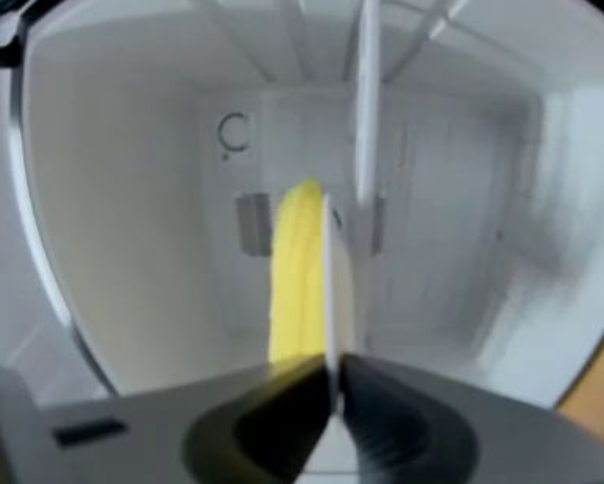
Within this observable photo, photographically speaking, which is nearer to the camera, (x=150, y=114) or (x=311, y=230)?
(x=311, y=230)

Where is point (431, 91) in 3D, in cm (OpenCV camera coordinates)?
(13.9, -17.0, 21.1)

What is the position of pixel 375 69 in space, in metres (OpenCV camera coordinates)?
(0.032, -0.081, 0.092)

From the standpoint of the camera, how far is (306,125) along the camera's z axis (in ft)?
0.833

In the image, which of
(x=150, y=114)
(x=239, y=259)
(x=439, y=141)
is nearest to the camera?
(x=150, y=114)

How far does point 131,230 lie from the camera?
0.587 ft

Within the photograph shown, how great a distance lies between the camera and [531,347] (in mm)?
170

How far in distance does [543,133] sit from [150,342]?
16.98 inches

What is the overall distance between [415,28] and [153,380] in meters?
0.340

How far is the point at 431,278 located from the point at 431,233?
70mm

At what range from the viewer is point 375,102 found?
0.323ft

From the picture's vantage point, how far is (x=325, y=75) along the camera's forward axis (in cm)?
20.4

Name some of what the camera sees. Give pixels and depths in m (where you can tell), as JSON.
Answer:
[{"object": "corn", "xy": [295, 274], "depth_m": 0.131}, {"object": "plate", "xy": [339, 292]}]

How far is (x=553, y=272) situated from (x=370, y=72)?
244 millimetres

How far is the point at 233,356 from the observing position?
314 mm

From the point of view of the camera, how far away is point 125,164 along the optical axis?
6.52 inches

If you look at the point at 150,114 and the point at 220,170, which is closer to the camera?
the point at 150,114

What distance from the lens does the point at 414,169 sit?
0.257 m
